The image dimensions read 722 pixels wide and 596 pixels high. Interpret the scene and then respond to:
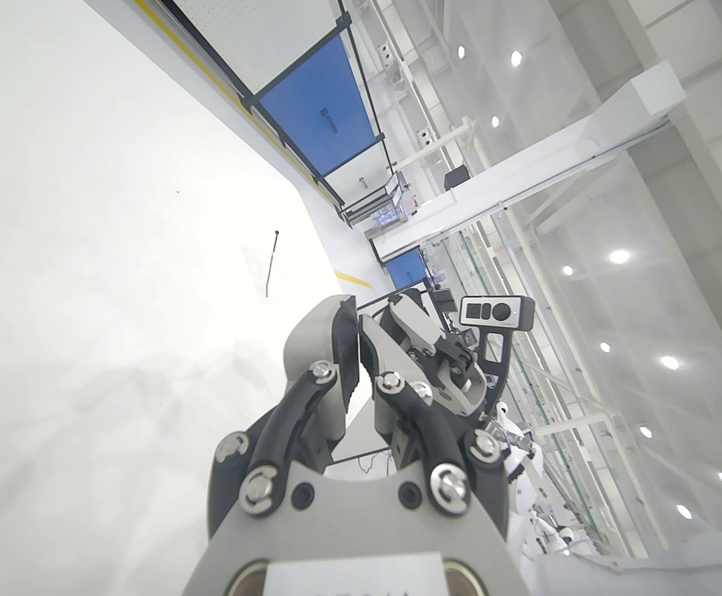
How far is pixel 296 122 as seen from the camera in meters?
1.921

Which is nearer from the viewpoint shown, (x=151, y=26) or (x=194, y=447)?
(x=194, y=447)

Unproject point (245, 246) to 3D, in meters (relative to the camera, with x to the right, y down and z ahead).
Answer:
(-0.154, -0.078, 0.359)

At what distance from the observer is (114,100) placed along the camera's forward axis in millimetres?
245

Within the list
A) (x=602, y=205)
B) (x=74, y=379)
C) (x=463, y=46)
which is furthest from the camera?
(x=463, y=46)

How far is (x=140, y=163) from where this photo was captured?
246 mm

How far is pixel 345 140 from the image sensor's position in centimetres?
221.3

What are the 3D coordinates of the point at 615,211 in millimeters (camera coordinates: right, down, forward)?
(2747, -943, 2633)

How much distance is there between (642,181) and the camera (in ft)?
7.636

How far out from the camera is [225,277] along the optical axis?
0.299 metres

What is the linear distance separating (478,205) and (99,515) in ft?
10.353

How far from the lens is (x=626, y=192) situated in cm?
247.3

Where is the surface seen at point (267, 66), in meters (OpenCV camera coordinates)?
(-0.521, -1.430, 1.536)

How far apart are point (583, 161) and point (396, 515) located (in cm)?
316.9

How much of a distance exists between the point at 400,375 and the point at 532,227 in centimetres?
460.3

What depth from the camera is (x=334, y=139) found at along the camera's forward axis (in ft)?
7.112

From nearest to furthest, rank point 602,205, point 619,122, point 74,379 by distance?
point 74,379 < point 619,122 < point 602,205

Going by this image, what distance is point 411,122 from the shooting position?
3.836 metres

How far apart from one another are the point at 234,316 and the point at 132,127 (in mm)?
213

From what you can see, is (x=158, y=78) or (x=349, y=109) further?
(x=349, y=109)

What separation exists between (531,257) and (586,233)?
2.406ft

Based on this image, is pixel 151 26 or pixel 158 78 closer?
pixel 158 78

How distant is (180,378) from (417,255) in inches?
143.23
